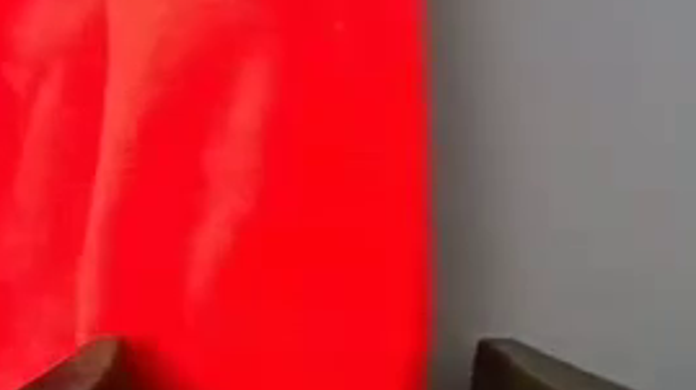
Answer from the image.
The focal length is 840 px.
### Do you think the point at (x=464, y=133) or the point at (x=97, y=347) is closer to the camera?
the point at (x=97, y=347)

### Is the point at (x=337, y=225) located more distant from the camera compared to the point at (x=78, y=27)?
no

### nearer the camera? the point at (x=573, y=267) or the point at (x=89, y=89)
the point at (x=573, y=267)

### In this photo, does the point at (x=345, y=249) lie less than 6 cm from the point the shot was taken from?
no

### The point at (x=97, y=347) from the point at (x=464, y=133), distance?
5.9 cm

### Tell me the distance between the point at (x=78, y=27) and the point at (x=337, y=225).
6.7 cm

